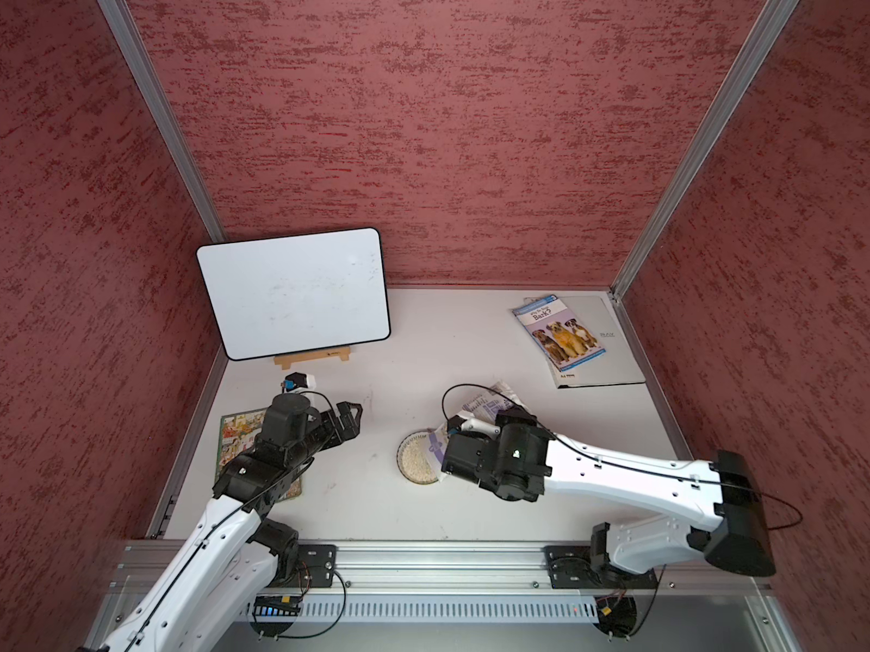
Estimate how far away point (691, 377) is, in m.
0.953
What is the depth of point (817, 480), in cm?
65.6
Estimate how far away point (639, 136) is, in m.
0.907
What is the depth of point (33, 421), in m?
0.580
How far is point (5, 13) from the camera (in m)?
0.539
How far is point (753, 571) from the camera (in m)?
0.437
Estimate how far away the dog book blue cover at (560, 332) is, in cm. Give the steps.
Endpoints: (536, 301), (583, 362)
Actual size ≈ 22.1 cm
Apparent size = √((583 - 536)² + (362 - 301)²) = 77 px
Focal length ≈ 390 px
Distance from the camera = focal length · actual size / apparent size = 390 · 22.1 / 77 = 111.9 cm
